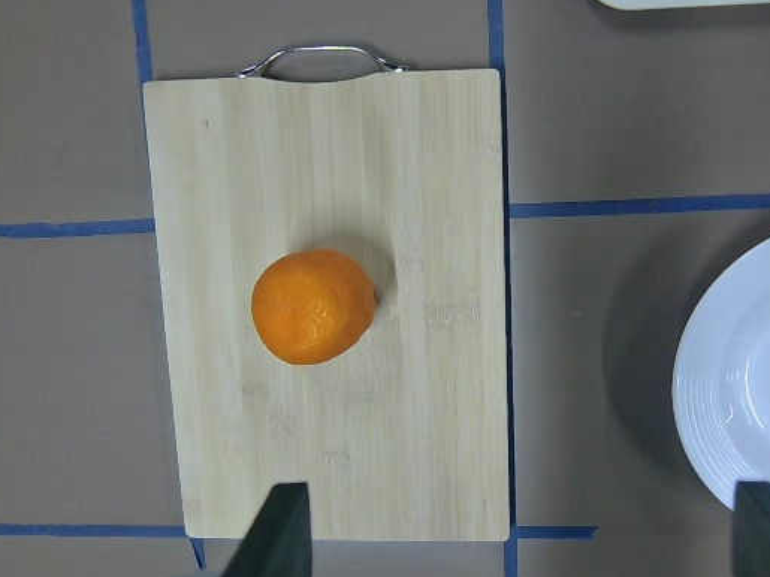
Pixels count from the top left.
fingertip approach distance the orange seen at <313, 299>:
10 in
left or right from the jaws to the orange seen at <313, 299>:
left
